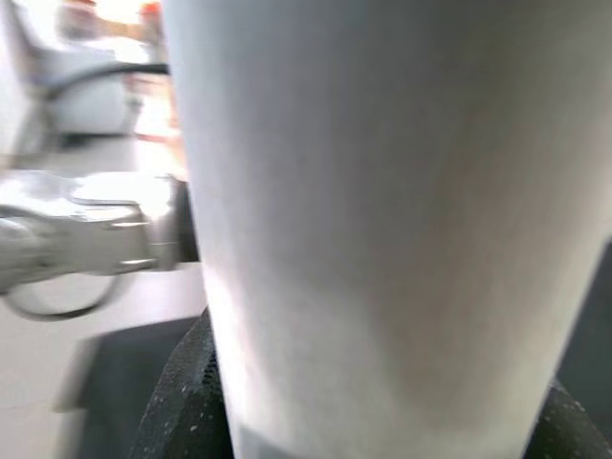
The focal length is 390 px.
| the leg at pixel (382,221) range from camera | 47mm |
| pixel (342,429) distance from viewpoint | 61mm |
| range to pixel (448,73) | 40mm |
